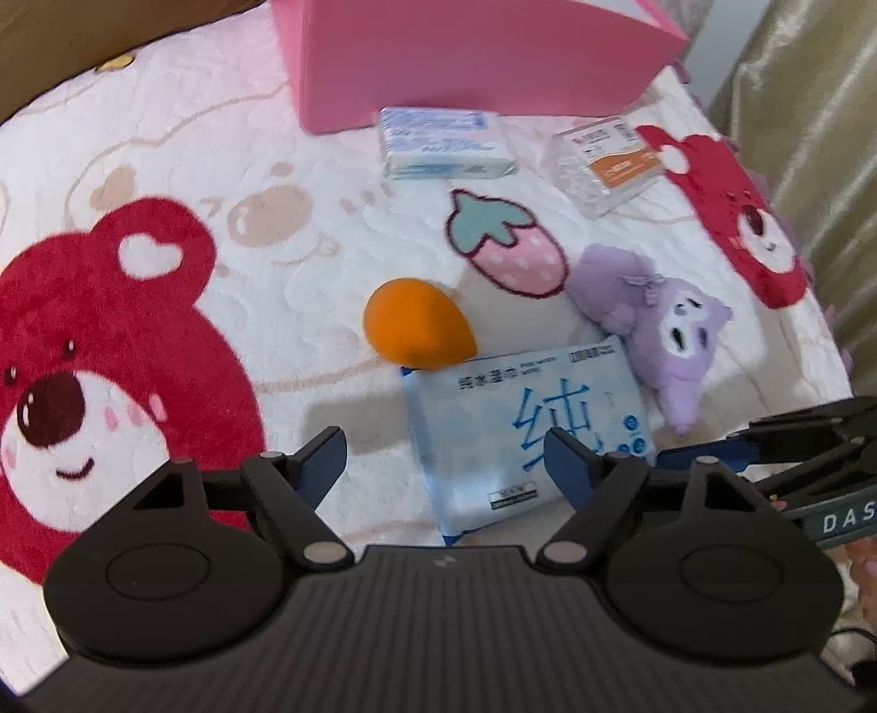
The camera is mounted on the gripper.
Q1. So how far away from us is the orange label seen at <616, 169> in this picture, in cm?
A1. 24.1 cm

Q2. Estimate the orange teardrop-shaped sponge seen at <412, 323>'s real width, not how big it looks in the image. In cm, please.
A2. 4.1 cm

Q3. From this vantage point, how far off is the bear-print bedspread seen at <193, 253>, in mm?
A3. 184 mm

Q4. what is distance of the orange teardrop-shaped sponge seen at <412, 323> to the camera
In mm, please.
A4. 171 mm

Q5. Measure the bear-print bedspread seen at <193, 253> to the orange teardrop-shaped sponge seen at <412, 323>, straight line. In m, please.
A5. 0.125 m

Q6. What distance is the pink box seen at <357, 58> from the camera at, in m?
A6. 0.173 m

